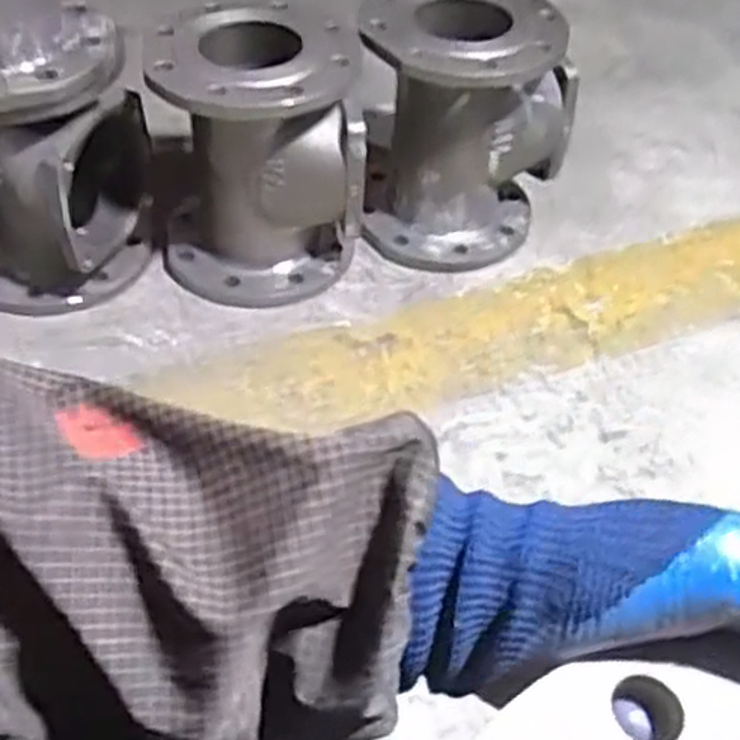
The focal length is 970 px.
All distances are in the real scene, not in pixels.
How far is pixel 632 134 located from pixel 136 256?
0.66 m

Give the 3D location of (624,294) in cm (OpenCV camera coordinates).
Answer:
(27.5, -8.1, 105.7)

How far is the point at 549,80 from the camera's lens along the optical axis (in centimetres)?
96.4

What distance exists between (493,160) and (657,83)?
424 millimetres

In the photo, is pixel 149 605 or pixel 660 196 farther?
pixel 660 196

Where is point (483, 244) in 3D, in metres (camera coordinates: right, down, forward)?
(0.125, -0.138, 1.078)

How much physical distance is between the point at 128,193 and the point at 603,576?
2.850ft

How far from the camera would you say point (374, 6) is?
3.239 feet

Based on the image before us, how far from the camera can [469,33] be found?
0.95 metres

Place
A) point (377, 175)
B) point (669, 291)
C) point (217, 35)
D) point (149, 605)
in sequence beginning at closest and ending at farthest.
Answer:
point (149, 605) < point (217, 35) < point (669, 291) < point (377, 175)

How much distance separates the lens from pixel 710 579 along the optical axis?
241mm

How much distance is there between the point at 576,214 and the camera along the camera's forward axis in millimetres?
1151

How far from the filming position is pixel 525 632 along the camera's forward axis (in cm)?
25.4

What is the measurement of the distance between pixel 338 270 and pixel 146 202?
21.5 centimetres

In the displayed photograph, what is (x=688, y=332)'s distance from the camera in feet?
3.33

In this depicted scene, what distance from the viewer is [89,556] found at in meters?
0.24

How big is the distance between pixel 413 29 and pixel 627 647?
82.4cm

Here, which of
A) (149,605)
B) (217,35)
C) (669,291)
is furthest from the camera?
(669,291)

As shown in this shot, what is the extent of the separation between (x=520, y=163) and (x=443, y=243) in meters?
0.12

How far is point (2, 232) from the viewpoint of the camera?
93.8cm

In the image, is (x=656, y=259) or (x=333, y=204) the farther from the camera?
(x=656, y=259)

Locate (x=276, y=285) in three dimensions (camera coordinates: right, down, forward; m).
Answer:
(-0.100, -0.090, 1.038)

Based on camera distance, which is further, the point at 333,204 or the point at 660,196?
the point at 660,196
